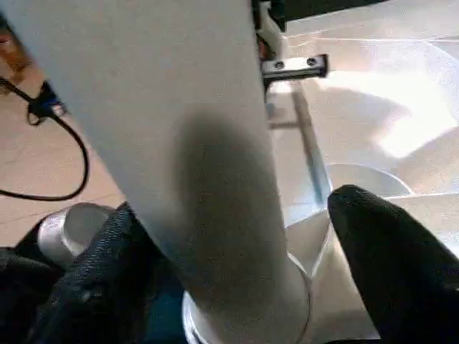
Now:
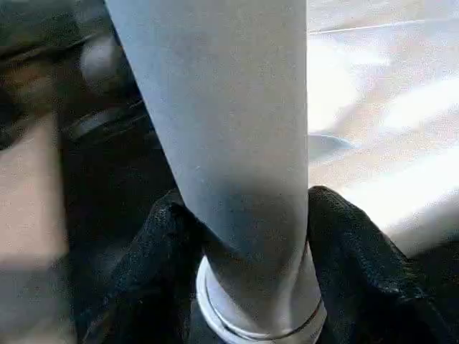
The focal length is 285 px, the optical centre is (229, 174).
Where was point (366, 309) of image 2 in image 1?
on the gripper
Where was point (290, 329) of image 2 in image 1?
out of view
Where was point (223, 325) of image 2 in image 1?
out of view
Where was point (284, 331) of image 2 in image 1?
out of view
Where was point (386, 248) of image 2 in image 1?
on the gripper
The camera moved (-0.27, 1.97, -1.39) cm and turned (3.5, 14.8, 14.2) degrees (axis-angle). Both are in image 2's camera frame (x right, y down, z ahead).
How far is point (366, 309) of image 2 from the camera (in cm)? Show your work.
Same point in image 1: it moves with the camera, so can't triangulate
Depth ≈ 6.4 cm
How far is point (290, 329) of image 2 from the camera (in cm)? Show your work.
Same point in image 1: out of view, so can't triangulate
Depth ≈ 11.2 cm
